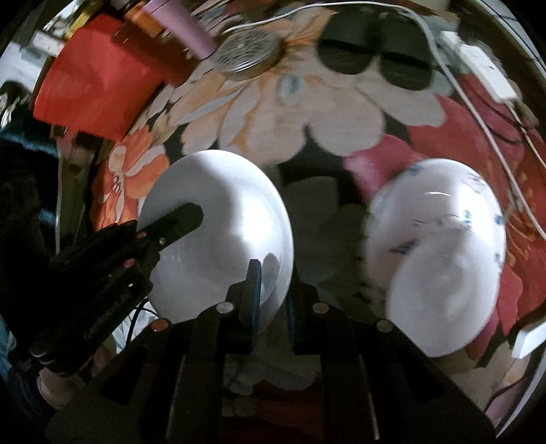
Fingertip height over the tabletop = 13.2 centimeters.
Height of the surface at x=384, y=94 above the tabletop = 0.0 centimeters.
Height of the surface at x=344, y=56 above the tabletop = 2.1 centimeters.
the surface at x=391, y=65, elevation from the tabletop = 2.4 centimeters.
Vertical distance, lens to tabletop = 25.7 centimeters.
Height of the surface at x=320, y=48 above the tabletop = 2.3 centimeters.
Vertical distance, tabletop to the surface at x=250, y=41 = 3.7 centimeters.
